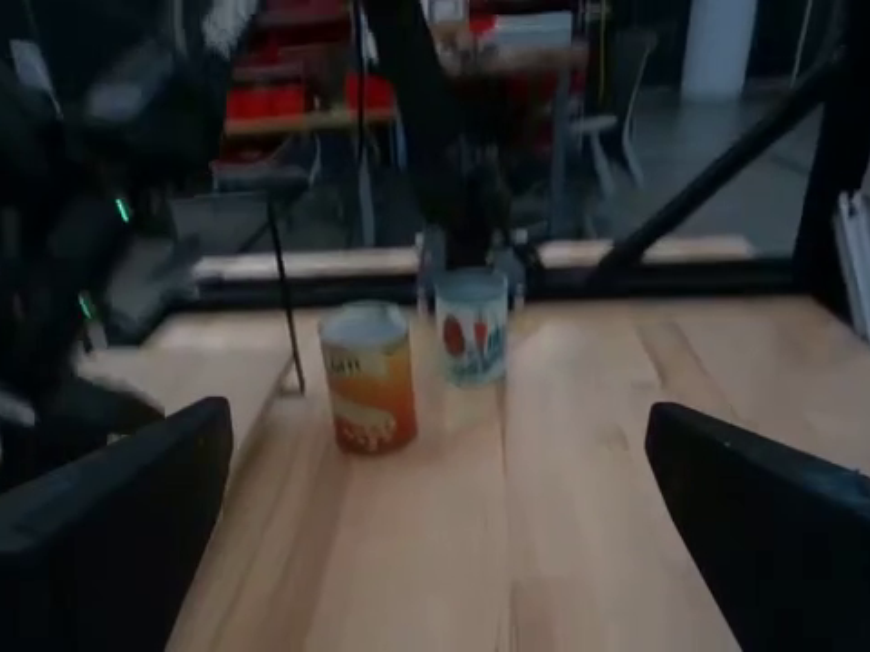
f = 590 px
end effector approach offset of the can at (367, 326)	309 millimeters
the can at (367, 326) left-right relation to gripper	left
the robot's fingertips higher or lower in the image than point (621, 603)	higher
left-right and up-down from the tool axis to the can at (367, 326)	left 36 millimeters, down 88 millimeters
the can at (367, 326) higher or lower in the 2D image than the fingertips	higher
